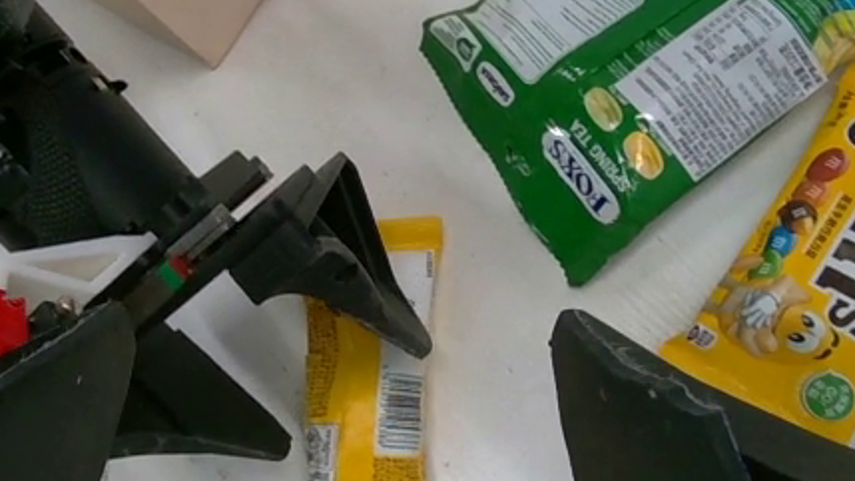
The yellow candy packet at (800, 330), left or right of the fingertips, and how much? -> Roughly 15.2 centimetres right.
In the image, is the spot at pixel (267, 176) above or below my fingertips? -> The spot at pixel (267, 176) appears above the fingertips in the image.
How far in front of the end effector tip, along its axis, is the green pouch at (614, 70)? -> Around 16.0 centimetres to go.
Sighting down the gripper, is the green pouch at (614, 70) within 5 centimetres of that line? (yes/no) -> no
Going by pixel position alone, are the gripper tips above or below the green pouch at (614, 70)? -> In the photo, the gripper tips are below the green pouch at (614, 70).
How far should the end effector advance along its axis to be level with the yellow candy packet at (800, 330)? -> Still 6.4 centimetres.
